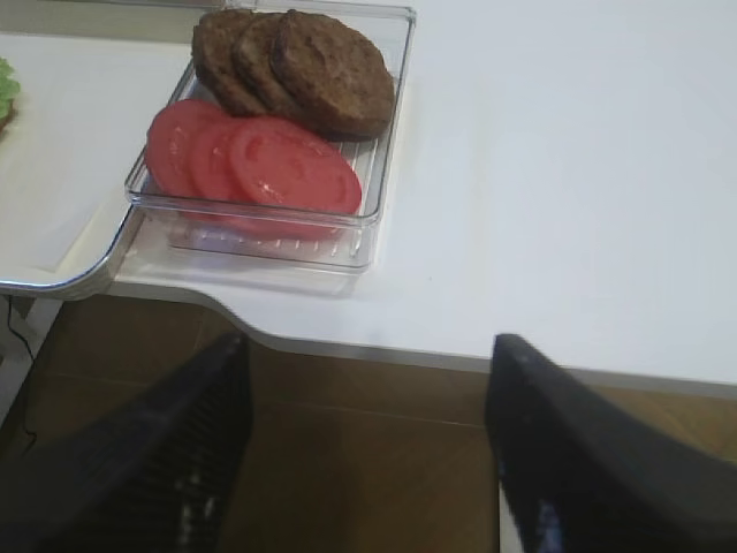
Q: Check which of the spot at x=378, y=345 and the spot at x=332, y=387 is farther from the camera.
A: the spot at x=332, y=387
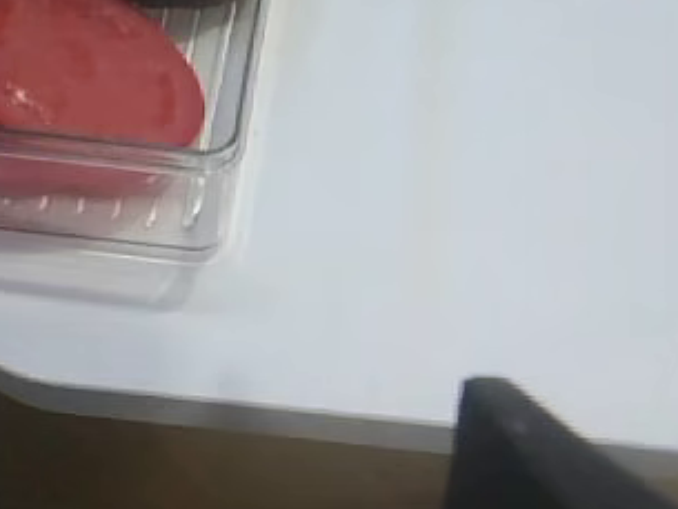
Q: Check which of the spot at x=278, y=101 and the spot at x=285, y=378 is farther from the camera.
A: the spot at x=278, y=101
